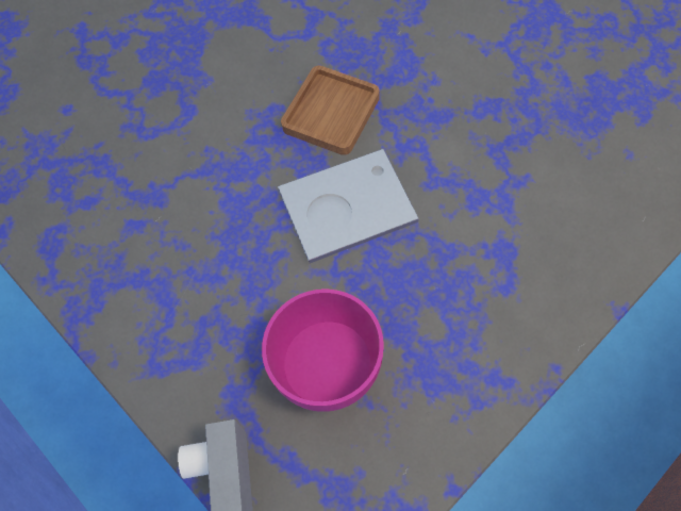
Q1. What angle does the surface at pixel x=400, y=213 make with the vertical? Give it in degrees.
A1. 90°

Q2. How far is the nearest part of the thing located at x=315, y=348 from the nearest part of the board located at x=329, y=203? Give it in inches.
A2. 2.2 inches

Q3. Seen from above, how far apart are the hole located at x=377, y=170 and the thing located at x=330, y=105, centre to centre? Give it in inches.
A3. 3.6 inches

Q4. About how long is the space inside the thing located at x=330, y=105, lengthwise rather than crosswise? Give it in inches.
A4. 3.1 inches

